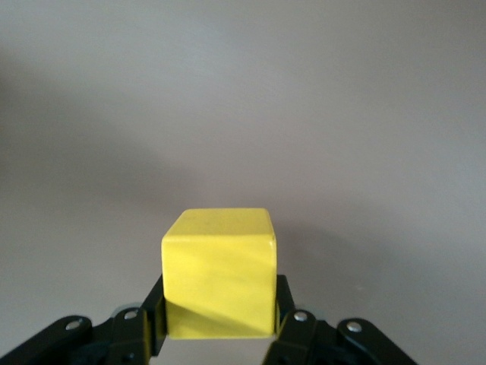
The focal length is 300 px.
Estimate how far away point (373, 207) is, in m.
0.282
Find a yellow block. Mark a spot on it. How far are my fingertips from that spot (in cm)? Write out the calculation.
Where the fingertips would meet: pixel (225, 290), depth ≈ 16.4 cm
Yellow block: pixel (218, 251), depth ≈ 13.1 cm
Forward = object depth − fingertip depth = 13.1 − 16.4 = -3.3 cm
Right of the fingertips ≈ -0.1 cm
Down from the fingertips ≈ -3.0 cm
Distance = √(forward² + right² + down²) = √((-3.3)² + (-0.1)² + (-3.0)²) = 4.5 cm
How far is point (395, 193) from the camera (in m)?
0.277
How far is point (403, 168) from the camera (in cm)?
27.3
